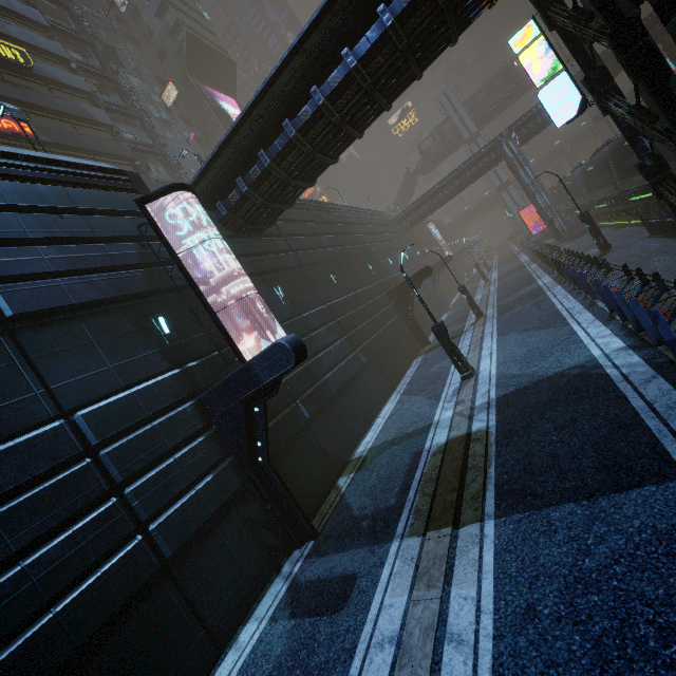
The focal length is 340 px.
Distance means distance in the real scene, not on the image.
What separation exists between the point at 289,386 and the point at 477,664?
915 cm

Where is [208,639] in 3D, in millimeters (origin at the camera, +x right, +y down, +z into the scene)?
(-2692, 6273, 7031)

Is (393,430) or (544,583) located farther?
(393,430)

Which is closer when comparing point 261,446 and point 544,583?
point 544,583

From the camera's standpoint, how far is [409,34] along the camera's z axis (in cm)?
967

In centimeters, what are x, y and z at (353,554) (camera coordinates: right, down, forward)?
(34, 485, 758)

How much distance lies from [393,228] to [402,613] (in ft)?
117

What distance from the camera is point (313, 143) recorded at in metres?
11.7

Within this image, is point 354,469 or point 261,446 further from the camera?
point 354,469

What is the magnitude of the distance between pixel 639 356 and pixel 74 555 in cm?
1241

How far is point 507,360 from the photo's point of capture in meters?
12.7

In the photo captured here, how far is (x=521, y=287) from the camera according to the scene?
23797 mm

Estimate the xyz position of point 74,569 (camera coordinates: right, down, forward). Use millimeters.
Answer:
(-4602, 4049, 5902)

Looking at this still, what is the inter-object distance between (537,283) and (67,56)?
38395 millimetres

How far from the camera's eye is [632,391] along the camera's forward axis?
7.00 metres

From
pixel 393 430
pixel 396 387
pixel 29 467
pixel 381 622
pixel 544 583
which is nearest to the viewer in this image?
pixel 544 583

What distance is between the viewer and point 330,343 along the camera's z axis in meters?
15.9

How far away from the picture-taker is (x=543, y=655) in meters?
3.83

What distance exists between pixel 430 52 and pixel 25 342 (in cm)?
1371

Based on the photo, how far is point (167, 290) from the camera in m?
10.4

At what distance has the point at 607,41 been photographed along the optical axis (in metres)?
8.09

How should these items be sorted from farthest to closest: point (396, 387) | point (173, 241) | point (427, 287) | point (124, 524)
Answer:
point (427, 287) > point (396, 387) > point (173, 241) > point (124, 524)

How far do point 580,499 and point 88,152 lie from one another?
31.6 m
